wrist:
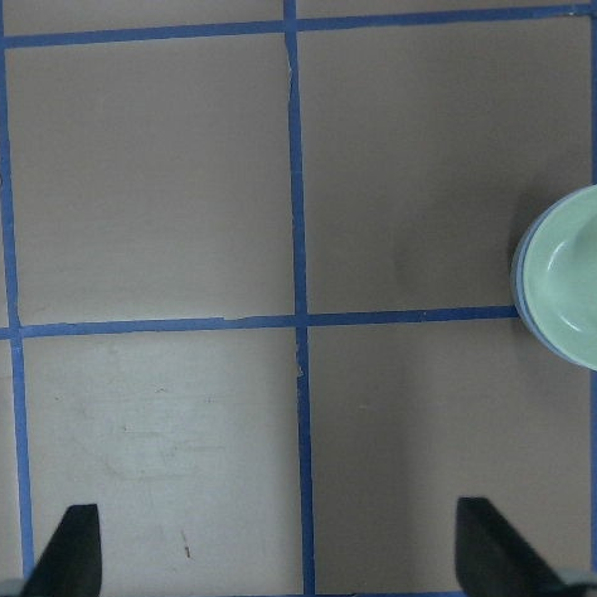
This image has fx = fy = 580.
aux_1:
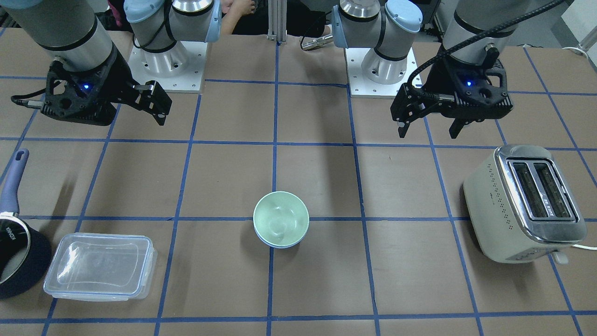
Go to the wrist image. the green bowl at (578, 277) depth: 46.2 cm
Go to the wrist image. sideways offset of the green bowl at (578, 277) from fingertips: Right: 26.2 cm
